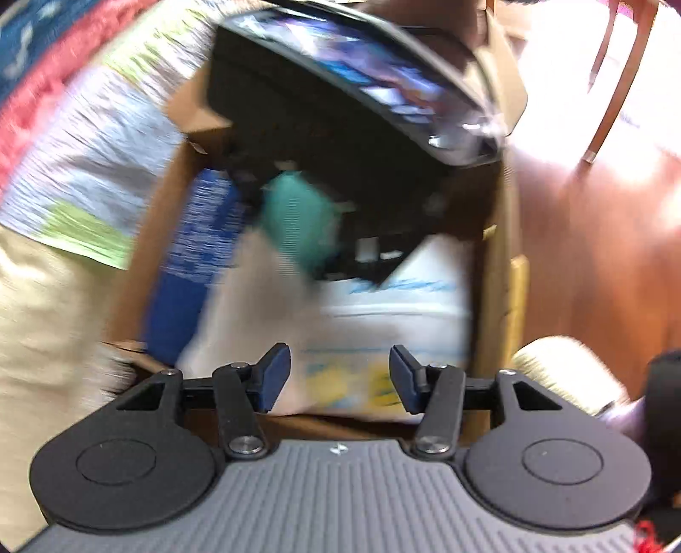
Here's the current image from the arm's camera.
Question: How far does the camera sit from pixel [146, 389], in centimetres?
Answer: 7.9cm

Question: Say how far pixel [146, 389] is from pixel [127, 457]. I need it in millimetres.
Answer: 34mm

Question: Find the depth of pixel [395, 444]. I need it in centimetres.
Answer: 6.3cm

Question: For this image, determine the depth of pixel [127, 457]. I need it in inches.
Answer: 1.9in

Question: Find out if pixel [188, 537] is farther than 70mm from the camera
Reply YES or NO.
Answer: NO

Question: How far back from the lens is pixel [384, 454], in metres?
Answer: 0.060m

